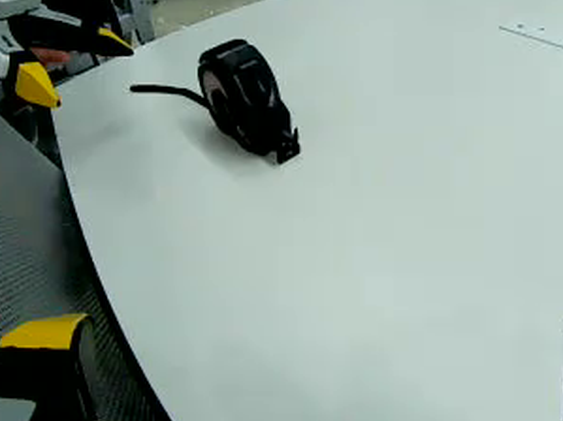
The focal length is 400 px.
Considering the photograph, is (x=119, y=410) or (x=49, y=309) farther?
(x=49, y=309)

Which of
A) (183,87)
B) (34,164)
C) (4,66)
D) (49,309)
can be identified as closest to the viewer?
(49,309)

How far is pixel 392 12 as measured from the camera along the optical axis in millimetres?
565

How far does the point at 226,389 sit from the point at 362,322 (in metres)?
0.083

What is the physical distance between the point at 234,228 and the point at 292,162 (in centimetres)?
8.0

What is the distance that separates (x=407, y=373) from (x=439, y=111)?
252 mm

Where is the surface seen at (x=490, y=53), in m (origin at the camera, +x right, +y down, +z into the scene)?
(0.260, -0.188, 0.419)

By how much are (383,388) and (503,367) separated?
0.064 meters

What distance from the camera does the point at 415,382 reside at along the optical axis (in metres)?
0.183

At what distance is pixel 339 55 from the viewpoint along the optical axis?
18.37 inches

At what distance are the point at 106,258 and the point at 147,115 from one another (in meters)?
0.211

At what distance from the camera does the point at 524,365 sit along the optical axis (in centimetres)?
17.2

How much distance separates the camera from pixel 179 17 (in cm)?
326.0

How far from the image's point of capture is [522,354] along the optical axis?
177 mm

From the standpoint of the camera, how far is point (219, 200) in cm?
30.9

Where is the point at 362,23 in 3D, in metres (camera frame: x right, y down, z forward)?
(0.121, -0.281, 0.546)

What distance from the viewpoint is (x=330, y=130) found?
1.152 feet

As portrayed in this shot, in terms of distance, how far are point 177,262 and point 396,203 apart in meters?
0.158

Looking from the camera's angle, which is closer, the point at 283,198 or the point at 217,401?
the point at 217,401

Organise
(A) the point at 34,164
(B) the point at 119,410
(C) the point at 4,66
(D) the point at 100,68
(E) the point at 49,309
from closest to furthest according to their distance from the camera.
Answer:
(B) the point at 119,410, (E) the point at 49,309, (C) the point at 4,66, (A) the point at 34,164, (D) the point at 100,68

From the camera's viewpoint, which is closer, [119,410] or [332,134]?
[119,410]

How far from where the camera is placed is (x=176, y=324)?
0.234 m

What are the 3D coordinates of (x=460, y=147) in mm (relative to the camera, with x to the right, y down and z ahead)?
(148, -49, 304)
